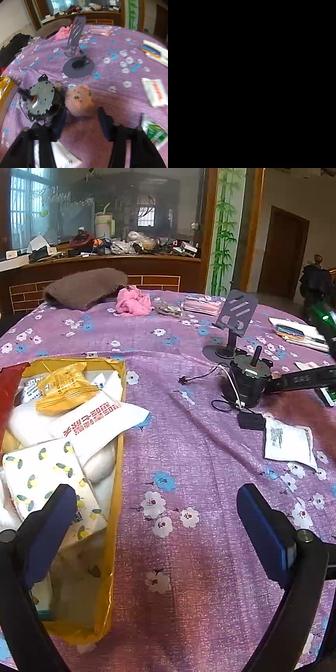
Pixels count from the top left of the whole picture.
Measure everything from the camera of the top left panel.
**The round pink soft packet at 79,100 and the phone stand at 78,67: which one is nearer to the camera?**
The round pink soft packet is in front.

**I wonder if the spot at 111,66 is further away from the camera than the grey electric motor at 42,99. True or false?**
true

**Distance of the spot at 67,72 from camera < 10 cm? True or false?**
false

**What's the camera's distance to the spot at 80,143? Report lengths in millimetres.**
Somewhere near 97 mm.

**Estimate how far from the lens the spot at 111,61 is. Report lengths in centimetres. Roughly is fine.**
Roughly 19 cm.

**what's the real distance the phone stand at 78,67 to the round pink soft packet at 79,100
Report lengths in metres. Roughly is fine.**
approx 0.10 m

